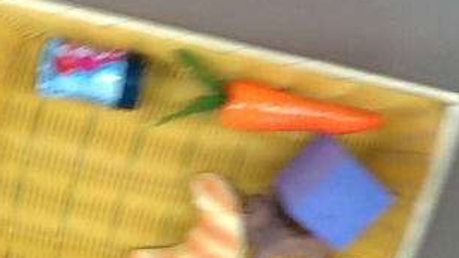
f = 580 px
Please tell me the depth of the purple block near (334, 196) as seen from the camera. -> about 0.455 m
How wide does the purple block near (334, 196) measure? -> about 0.081 m
